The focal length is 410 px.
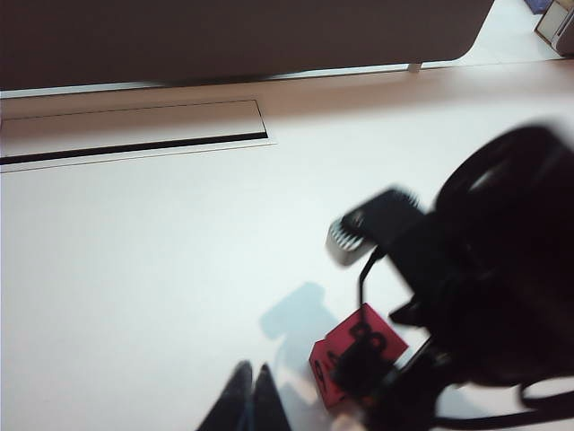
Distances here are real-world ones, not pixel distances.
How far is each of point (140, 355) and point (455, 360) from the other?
32.1cm

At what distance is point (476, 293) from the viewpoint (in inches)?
8.18

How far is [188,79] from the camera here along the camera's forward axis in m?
0.700

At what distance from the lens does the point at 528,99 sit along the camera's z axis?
77.1cm

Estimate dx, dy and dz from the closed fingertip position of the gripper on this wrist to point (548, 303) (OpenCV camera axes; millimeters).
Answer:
(104, -6, 58)

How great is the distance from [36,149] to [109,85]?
0.167m

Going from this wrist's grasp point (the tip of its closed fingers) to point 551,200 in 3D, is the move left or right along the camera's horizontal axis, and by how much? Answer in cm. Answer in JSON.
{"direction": "right", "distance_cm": 10.4}

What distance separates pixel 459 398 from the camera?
0.424 metres

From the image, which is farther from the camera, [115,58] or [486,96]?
[486,96]

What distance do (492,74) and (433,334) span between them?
74.5 cm

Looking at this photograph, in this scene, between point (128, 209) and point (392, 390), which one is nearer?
point (392, 390)

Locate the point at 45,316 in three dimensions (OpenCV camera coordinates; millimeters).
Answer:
(-265, 106, 435)

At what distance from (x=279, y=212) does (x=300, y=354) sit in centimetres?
19.2

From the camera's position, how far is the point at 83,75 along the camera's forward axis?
0.609 meters

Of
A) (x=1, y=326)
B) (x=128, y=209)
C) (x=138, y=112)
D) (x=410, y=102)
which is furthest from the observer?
(x=410, y=102)

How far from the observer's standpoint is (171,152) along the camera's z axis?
597 millimetres

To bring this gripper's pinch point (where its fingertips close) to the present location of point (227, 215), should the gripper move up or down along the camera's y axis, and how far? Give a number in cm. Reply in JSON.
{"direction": "up", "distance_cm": 4.0}

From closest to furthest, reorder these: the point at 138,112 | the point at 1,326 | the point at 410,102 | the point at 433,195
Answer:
the point at 1,326 < the point at 433,195 < the point at 138,112 < the point at 410,102

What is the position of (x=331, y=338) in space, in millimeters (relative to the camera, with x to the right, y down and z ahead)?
(31, 103, 344)

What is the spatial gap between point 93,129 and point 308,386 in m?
0.475

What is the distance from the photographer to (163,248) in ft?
1.635

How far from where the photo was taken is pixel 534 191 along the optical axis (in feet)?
0.523

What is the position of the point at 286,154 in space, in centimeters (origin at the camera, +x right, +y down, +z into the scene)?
(-1.2, -9.4, 61.8)

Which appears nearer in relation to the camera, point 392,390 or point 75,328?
point 392,390

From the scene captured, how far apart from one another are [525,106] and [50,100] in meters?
0.814

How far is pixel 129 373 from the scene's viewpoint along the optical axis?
1.341ft

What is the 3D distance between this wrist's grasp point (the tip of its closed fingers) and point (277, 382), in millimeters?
347
